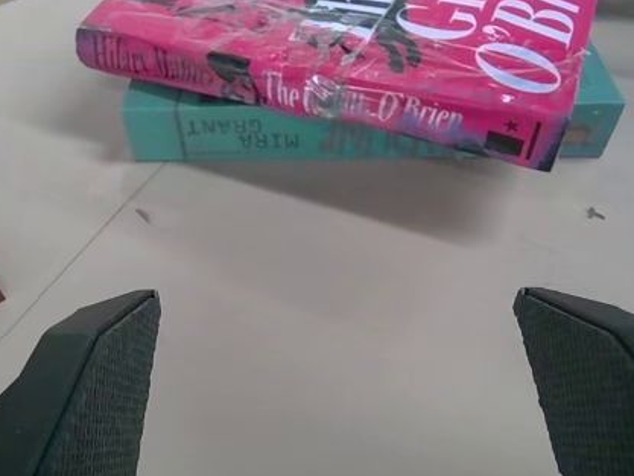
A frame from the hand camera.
### What's the depth to the book seen at (x=402, y=5)? Use meters.
0.283 meters

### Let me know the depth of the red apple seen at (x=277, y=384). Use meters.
I can't find the red apple in this picture.

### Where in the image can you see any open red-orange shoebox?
I can't find the open red-orange shoebox in this picture.

